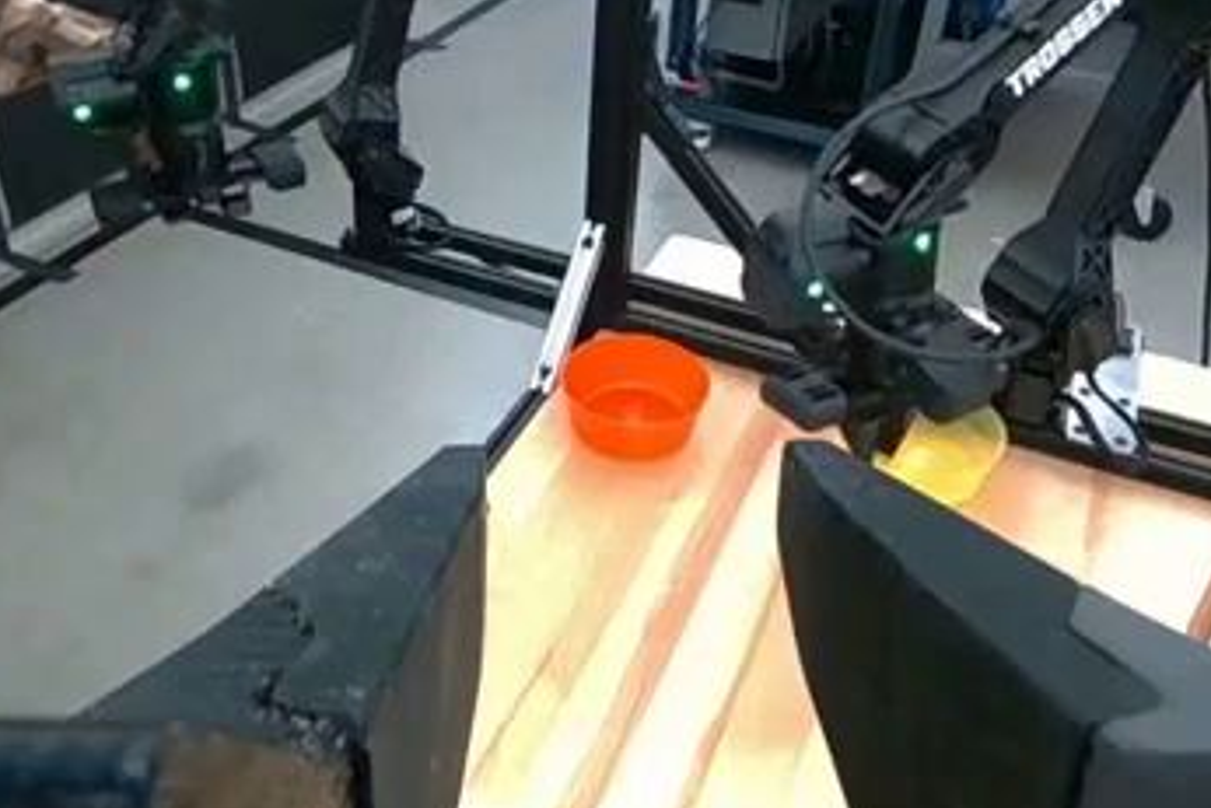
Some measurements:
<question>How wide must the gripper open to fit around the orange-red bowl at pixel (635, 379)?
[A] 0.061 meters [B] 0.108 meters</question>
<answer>B</answer>
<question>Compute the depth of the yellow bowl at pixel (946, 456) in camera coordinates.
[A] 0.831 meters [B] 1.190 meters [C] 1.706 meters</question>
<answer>A</answer>
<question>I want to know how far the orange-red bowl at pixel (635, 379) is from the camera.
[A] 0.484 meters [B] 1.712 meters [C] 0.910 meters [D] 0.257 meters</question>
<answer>C</answer>
